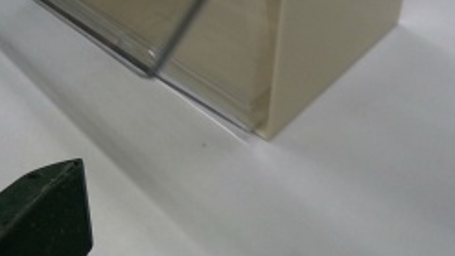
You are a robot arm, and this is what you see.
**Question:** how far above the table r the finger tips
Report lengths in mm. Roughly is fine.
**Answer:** 74

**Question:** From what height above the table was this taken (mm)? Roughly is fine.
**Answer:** 168

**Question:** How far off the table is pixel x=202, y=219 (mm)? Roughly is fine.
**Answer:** 0

